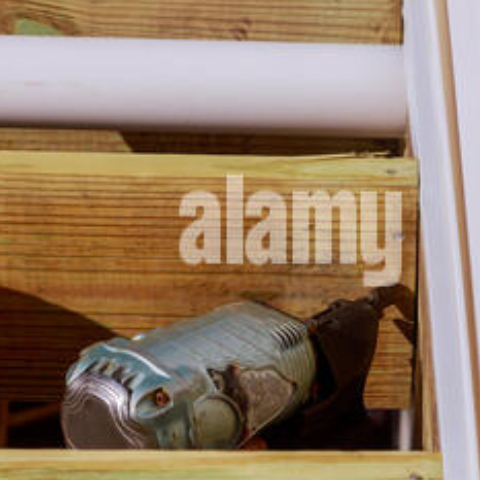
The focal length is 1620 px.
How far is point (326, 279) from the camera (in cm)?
130.0
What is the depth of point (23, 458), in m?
1.056
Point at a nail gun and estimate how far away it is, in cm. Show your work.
Position in the image: (227, 378)
Opposite edges: (62, 410), (404, 303)
Span in the image = sqrt((404 - 62)^2 + (410 - 303)^2) = 358 px
Real span: about 26.0 cm
Distance = focal length * real span / span in the image = 1620 * 26.0 / 358 = 117.7 cm
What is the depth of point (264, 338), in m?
1.223
